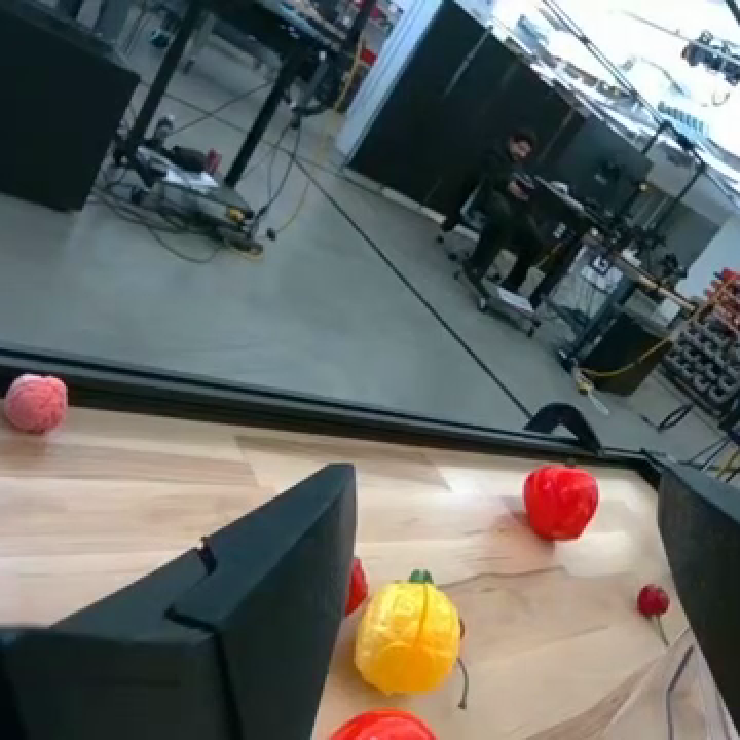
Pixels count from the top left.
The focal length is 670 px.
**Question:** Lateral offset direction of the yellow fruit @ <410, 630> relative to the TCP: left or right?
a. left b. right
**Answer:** a

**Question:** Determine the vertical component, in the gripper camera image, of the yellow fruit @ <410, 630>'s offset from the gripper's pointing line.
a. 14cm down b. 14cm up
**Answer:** a

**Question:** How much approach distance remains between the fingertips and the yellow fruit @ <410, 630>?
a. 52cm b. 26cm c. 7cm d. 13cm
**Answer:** d

